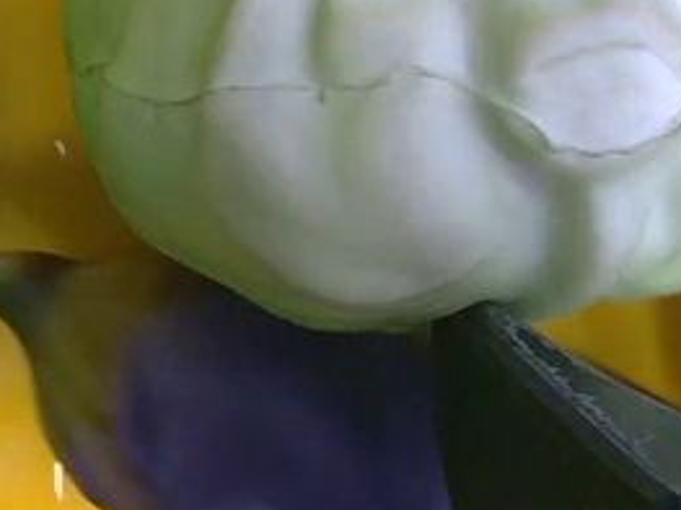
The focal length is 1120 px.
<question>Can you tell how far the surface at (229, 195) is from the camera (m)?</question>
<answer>Estimated at 0.13 metres.</answer>
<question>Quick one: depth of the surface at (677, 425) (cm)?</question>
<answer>The camera is 10 centimetres from the surface at (677, 425).</answer>
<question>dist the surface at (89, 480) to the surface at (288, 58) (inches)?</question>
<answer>I get 3 inches.</answer>
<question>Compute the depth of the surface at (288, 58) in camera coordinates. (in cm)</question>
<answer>Around 12 centimetres.</answer>
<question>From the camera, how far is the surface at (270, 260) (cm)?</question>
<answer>I'd estimate 13 centimetres.</answer>
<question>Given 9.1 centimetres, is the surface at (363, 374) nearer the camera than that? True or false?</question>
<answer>False.</answer>
